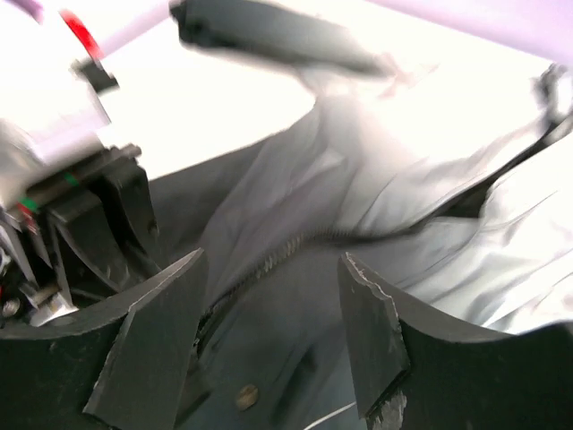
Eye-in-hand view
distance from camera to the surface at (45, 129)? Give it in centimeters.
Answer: I'd say 13.4 centimeters.
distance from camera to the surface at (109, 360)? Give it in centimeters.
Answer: I'd say 6.9 centimeters.
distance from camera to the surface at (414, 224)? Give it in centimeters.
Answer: I'd say 39.9 centimeters.
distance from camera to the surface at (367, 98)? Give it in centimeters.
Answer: I'd say 52.4 centimeters.
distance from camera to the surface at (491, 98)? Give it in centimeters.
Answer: I'd say 50.0 centimeters.
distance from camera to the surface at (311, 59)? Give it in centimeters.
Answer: I'd say 58.5 centimeters.
